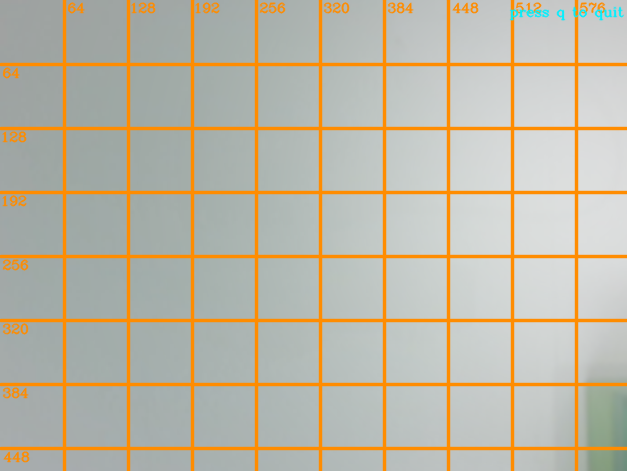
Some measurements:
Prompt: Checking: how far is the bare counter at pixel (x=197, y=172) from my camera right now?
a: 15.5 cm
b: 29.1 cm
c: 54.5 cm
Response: b

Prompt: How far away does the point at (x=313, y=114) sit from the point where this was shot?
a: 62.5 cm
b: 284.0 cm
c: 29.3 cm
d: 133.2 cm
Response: c

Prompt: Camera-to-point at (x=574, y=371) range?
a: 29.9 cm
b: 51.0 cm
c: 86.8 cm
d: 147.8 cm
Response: a

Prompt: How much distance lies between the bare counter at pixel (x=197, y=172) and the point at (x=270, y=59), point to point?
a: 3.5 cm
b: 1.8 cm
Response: a

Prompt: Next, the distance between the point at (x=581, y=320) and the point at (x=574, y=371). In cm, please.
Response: 1.4 cm

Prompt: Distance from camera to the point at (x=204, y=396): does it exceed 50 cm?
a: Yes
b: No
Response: b

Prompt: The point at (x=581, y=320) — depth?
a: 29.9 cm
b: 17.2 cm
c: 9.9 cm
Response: a

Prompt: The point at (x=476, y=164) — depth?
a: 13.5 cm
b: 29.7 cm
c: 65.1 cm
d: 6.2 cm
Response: b

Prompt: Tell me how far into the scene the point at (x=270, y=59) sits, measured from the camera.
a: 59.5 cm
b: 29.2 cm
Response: b

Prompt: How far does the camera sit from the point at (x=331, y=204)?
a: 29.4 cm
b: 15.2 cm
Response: a

